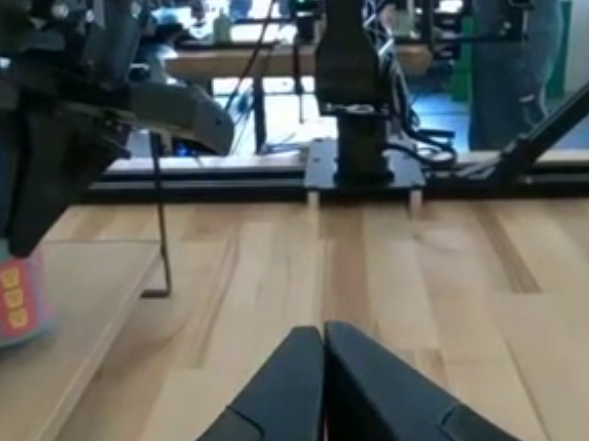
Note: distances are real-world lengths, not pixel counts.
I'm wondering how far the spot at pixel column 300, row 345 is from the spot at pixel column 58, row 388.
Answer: ~10.9 inches
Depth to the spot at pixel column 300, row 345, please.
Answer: ~3.8 inches
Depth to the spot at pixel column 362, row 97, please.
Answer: ~26.4 inches
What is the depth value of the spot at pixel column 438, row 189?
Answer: ~28.0 inches
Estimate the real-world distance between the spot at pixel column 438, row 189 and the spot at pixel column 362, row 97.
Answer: ~5.1 inches
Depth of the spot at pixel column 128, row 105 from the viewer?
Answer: ~12.7 inches
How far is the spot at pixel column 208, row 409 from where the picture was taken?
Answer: ~15.2 inches
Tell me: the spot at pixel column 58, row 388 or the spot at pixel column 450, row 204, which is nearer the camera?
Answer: the spot at pixel column 58, row 388
